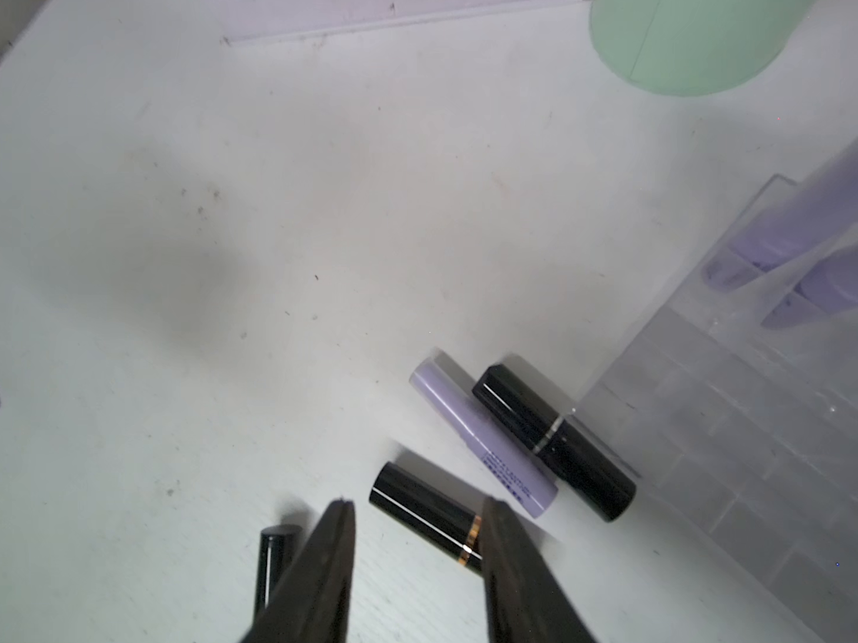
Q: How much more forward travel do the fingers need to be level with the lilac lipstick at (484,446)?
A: 72 mm.
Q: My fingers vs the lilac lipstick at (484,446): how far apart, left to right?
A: Right 33 mm.
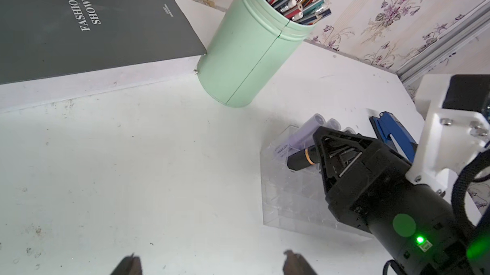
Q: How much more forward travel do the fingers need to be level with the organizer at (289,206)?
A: 208 mm.
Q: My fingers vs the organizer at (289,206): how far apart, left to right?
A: Right 99 mm.
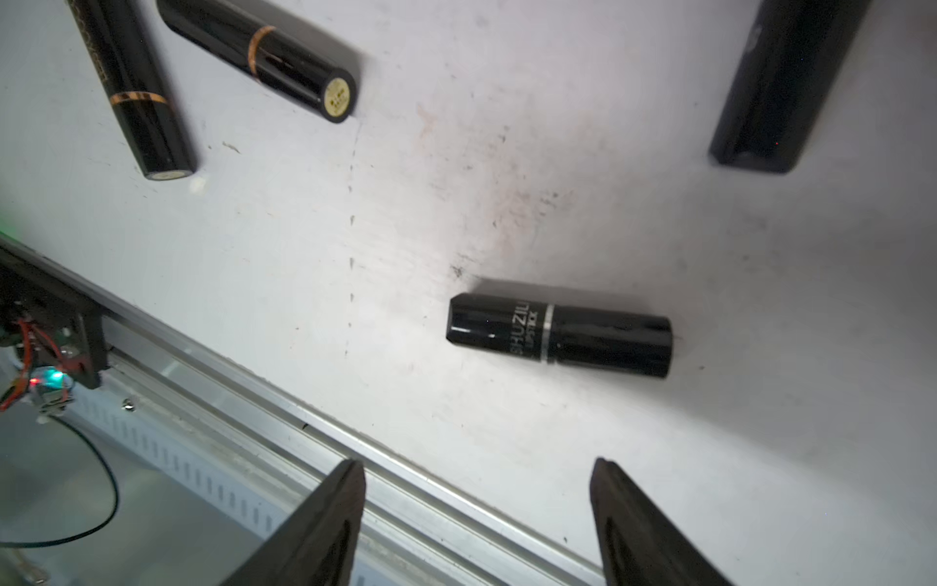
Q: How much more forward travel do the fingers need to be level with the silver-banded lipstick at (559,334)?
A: 31 mm.
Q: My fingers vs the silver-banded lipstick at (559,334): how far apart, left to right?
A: Right 29 mm.
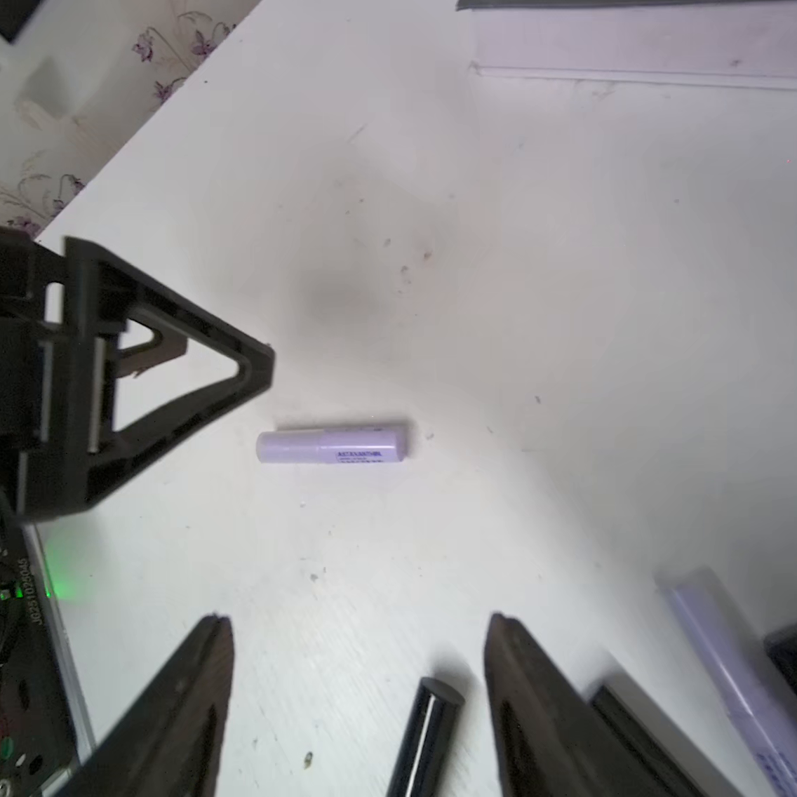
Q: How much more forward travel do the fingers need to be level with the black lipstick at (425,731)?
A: 48 mm.
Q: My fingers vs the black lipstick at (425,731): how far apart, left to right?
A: Right 29 mm.
